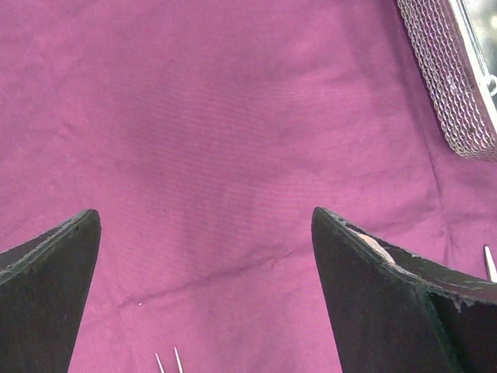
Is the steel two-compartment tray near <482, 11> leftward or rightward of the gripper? right
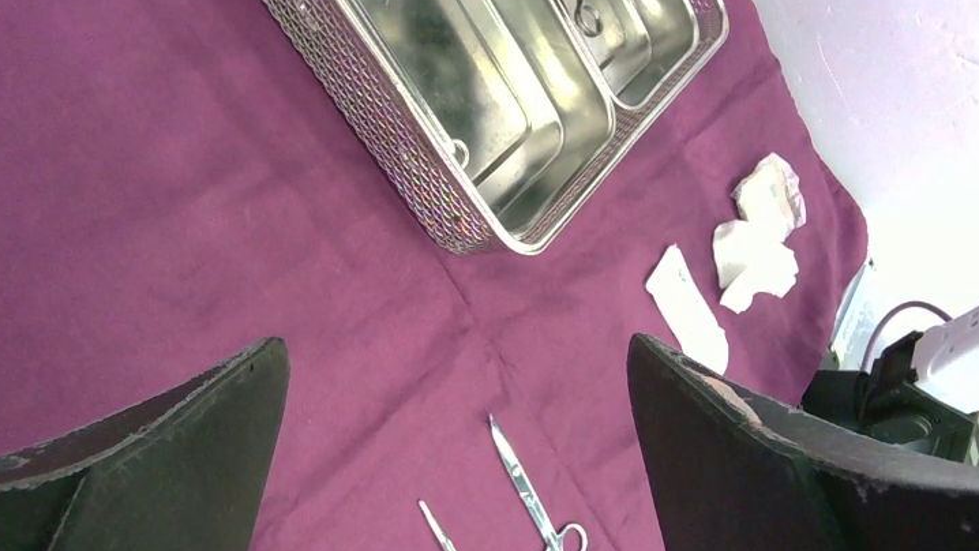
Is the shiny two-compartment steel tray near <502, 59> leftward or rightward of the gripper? right
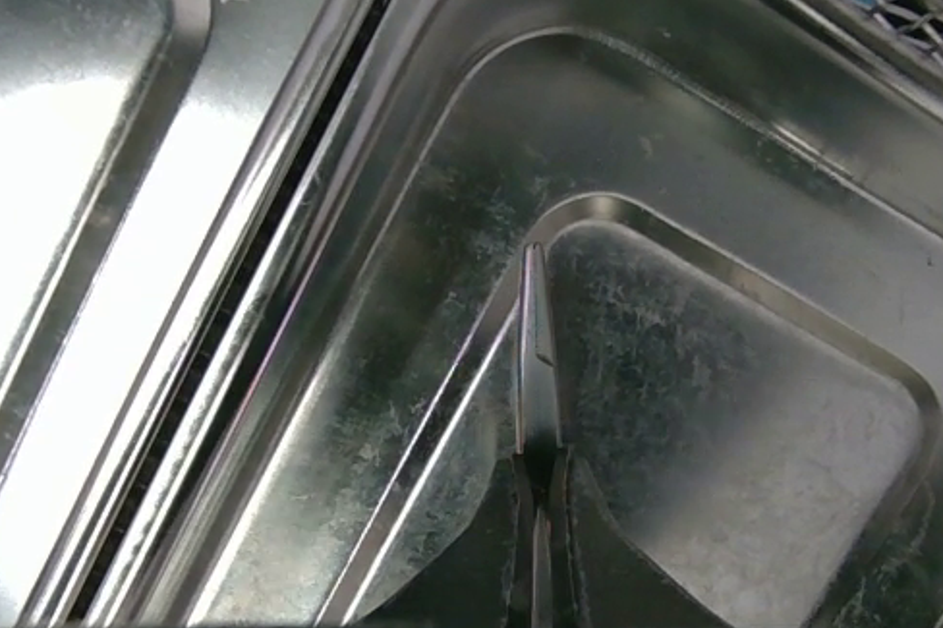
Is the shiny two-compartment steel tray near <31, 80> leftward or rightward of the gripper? left
